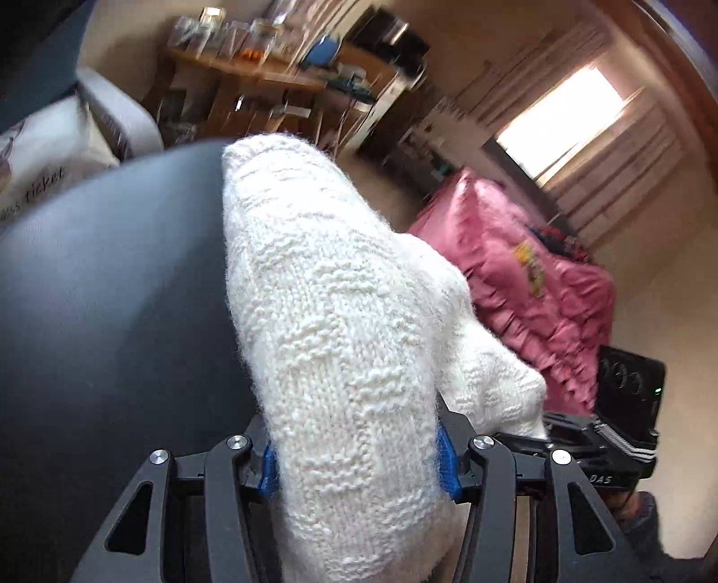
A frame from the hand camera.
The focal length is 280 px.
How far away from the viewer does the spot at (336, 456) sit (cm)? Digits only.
7.5
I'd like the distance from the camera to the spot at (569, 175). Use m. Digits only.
1.731
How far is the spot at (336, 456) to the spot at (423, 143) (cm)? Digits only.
253.9
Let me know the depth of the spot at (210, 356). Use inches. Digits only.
7.5
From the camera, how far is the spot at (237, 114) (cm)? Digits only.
66.2
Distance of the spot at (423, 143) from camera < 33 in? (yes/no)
No.
